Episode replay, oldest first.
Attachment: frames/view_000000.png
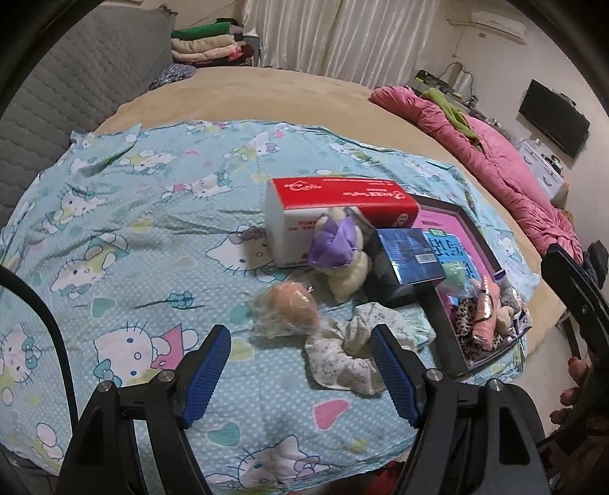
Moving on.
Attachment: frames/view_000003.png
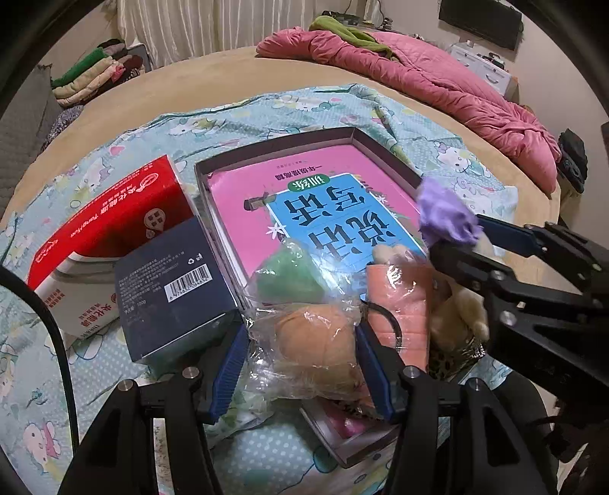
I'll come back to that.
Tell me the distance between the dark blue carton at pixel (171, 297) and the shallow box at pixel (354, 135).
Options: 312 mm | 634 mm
312 mm
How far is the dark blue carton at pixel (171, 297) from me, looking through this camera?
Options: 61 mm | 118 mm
118 mm
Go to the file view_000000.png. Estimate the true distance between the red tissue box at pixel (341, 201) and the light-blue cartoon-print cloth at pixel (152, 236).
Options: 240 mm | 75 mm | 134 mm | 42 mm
240 mm
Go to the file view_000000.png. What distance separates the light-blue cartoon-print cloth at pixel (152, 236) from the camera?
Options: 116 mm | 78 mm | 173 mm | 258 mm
258 mm
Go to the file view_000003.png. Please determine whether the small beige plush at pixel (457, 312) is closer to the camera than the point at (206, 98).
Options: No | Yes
Yes
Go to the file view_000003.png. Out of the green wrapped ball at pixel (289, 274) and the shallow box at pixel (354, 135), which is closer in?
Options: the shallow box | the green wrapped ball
the green wrapped ball
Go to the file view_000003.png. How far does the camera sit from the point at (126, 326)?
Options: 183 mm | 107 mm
107 mm
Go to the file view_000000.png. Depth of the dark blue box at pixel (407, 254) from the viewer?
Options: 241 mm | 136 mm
241 mm
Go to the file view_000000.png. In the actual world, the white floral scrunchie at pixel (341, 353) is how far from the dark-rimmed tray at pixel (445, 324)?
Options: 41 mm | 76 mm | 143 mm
143 mm
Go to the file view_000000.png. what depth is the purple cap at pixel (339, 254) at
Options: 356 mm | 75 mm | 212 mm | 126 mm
212 mm
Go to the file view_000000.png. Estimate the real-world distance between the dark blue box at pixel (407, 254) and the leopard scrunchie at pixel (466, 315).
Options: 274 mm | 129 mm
129 mm
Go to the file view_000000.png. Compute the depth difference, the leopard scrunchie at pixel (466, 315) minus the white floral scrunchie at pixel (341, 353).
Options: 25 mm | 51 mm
51 mm
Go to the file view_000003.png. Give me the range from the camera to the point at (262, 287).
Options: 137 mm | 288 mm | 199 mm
137 mm
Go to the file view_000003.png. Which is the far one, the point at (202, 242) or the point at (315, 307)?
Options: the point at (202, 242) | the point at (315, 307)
the point at (202, 242)
